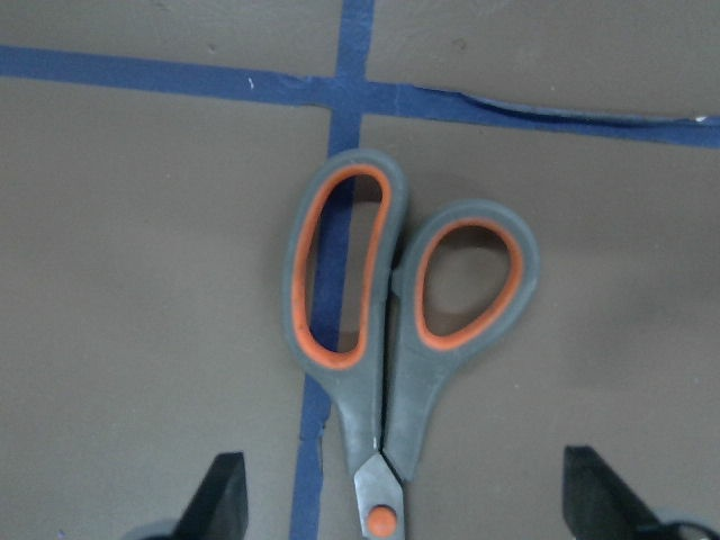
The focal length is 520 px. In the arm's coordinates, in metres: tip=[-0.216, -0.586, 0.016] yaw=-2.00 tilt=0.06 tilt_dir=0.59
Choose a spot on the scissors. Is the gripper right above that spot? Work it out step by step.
Scissors: at (384, 439)
Going straight down, the gripper lands at: (400, 447)
Error right in the image ≈ -0.005 m
Error up in the image ≈ 0.002 m
Image right, in the arm's axes = (cos(yaw), sin(yaw)) = (cos(-2.00), sin(-2.00)) = (-0.416, -0.909)
Image up, in the arm's axes = (-sin(yaw), cos(yaw)) = (0.909, -0.416)
Move = error right × image right + error up × image up = -0.005 × (-0.416, -0.909) + 0.002 × (0.909, -0.416) = (0.004, 0.004) m
Goal = tip + move = (-0.216, -0.586) + (0.004, 0.004) = (-0.212, -0.582) m
Length of the move = √(0.004² + 0.004²) = 0.006 m
Lined up (within 0.02 m)? 0.006 < 0.02, so yes
